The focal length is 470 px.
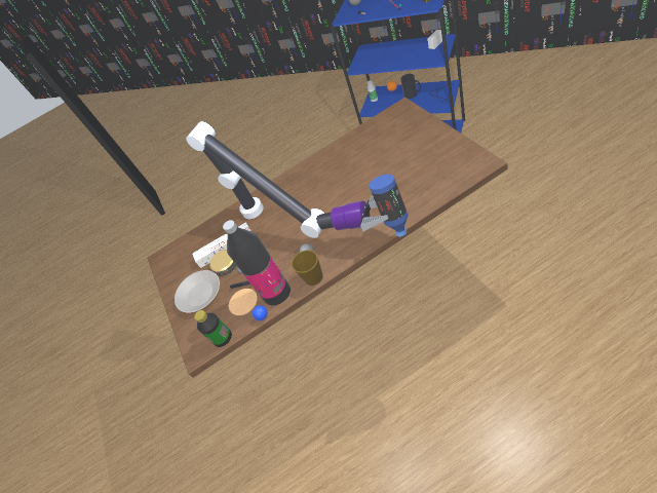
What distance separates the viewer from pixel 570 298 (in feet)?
6.613

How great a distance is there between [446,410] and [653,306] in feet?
3.086

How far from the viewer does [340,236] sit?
142.9 cm

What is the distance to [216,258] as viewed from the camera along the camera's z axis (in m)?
1.482

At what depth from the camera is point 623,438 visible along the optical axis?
1.649 m

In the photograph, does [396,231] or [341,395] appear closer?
[396,231]

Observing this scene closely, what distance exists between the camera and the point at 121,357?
255.9 centimetres

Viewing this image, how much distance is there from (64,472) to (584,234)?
271.0cm

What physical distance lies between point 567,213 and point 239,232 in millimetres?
1792

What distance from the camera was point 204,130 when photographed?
4.478 ft

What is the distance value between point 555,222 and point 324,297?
1.194 meters

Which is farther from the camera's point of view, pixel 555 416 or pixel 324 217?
pixel 555 416

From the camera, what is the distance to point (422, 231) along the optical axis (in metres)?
2.476

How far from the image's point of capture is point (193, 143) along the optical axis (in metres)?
1.373

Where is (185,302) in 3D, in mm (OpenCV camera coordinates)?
(-443, 173, 1442)

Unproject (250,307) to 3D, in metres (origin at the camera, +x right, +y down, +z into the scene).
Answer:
(-0.226, 0.178, 1.358)

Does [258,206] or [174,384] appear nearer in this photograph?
[258,206]
